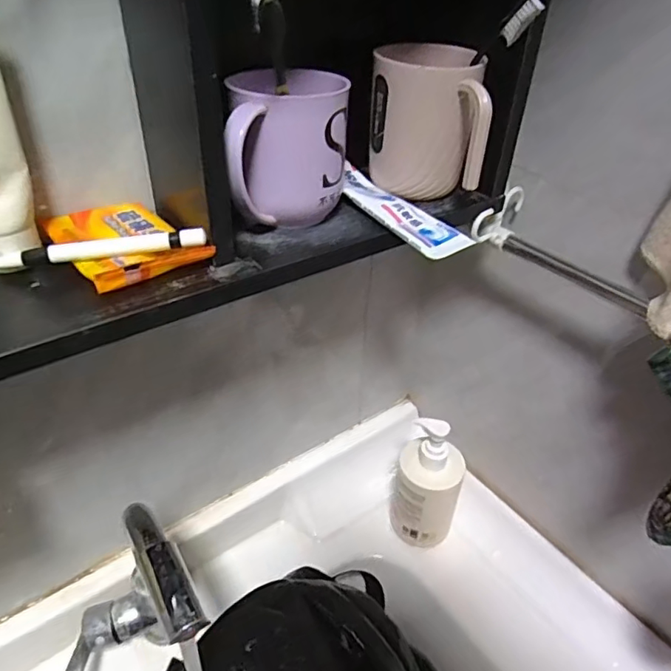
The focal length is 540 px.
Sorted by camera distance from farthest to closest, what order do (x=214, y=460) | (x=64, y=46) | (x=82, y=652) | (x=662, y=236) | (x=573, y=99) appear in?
(x=214, y=460)
(x=82, y=652)
(x=573, y=99)
(x=662, y=236)
(x=64, y=46)

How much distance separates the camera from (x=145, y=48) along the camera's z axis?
1.150ft

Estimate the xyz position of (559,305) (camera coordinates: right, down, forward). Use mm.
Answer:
(222, -30, 534)

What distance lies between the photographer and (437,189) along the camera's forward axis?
17.44 inches

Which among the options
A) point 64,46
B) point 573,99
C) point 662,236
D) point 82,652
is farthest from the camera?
point 82,652

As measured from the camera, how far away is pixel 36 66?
325 mm

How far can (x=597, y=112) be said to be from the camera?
0.447 meters

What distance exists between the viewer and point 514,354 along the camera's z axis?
60.8 centimetres

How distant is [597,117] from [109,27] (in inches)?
14.79

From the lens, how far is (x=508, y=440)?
2.156 feet

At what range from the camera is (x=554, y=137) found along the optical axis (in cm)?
48.4

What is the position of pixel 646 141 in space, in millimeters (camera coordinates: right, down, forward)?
(243, -151, 420)

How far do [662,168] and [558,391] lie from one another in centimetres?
25.0

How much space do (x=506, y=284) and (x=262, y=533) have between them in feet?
1.399

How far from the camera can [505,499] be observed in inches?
27.02

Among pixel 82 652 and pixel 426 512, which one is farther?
pixel 426 512

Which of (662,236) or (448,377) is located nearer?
(662,236)

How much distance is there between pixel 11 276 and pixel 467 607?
1.907 ft

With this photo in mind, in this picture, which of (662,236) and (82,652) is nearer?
(662,236)

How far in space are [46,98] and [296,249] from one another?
0.181 meters

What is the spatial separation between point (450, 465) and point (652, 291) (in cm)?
29.1

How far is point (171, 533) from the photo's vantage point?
0.602 m

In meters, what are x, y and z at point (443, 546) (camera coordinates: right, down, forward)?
(0.136, 0.265, 0.678)
